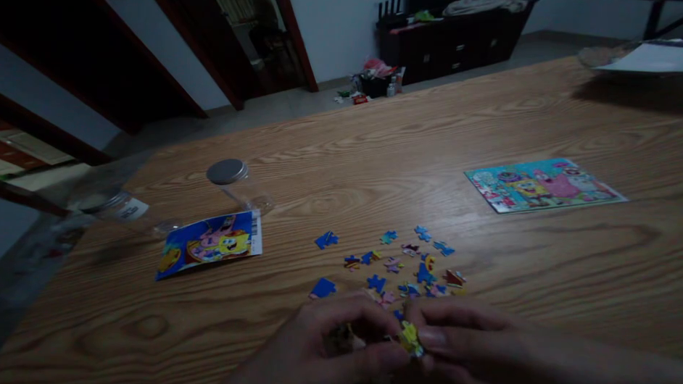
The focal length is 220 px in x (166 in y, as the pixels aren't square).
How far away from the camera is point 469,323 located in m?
0.19

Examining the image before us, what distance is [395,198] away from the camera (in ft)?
1.20

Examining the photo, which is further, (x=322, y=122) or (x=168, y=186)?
(x=322, y=122)

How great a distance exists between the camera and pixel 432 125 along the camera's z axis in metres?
0.47

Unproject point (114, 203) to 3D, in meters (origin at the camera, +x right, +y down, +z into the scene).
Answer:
(-0.316, 0.021, 0.298)

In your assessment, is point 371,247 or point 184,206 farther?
point 184,206

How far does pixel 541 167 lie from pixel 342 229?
334 millimetres

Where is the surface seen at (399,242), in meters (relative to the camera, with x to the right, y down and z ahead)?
(0.077, 0.087, 0.319)

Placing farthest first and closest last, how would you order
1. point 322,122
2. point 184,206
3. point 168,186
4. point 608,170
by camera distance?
point 322,122, point 168,186, point 184,206, point 608,170

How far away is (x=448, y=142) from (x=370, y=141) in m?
0.15

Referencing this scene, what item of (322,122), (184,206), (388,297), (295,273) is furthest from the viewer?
(322,122)

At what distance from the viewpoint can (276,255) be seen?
33.2 cm

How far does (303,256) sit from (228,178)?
0.573 ft

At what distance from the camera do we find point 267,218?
0.38 metres

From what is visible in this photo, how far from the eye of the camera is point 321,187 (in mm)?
404

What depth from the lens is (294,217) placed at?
0.37m

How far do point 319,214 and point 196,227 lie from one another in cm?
21.2

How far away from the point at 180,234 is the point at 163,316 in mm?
145

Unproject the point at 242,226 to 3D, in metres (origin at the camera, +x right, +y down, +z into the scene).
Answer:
(-0.161, 0.072, 0.367)

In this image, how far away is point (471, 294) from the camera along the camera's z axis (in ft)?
0.88

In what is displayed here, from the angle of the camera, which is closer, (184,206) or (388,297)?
(388,297)

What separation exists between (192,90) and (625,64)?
8.799 ft

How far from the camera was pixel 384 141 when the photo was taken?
46.2 centimetres
